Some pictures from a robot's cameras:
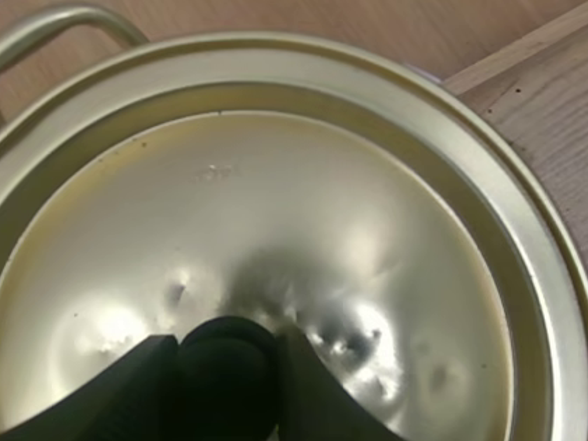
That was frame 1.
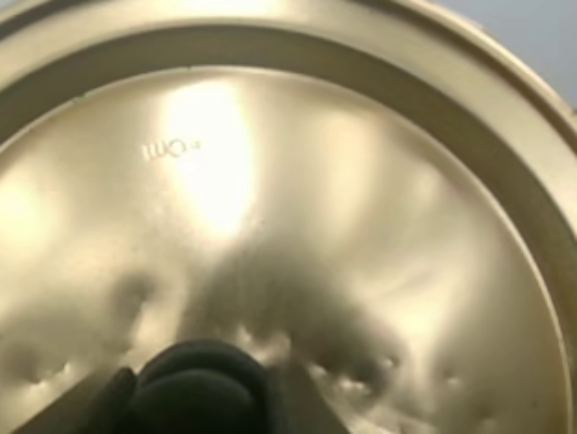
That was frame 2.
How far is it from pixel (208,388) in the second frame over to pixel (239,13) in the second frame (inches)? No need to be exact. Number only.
3
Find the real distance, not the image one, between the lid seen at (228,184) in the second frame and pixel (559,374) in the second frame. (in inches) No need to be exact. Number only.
3
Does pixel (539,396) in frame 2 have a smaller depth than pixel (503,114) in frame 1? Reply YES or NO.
YES.
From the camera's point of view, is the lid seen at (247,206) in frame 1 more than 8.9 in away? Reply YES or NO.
NO.
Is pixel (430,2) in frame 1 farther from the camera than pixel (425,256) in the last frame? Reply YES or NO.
YES.
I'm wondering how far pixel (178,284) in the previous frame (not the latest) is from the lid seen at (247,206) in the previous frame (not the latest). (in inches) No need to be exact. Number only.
1
